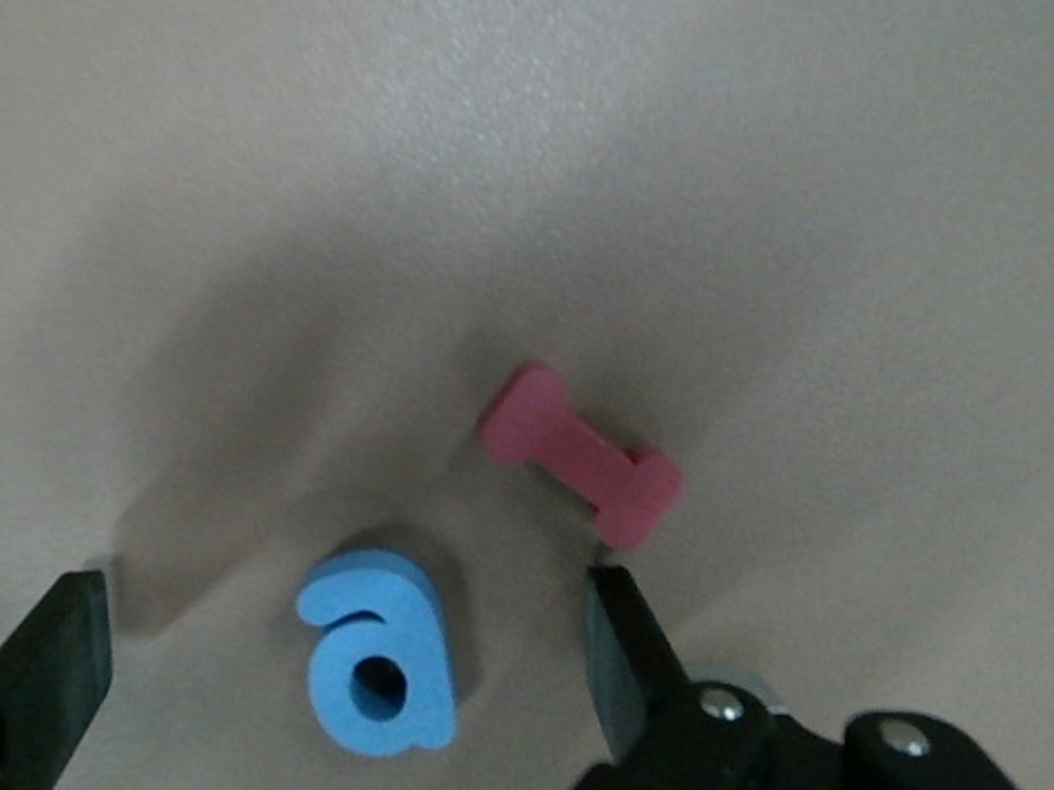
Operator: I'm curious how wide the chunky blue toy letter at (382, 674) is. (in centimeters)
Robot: Maybe 2.3 centimeters.
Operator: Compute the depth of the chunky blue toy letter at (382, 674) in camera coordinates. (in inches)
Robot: Roughly 5.9 inches.
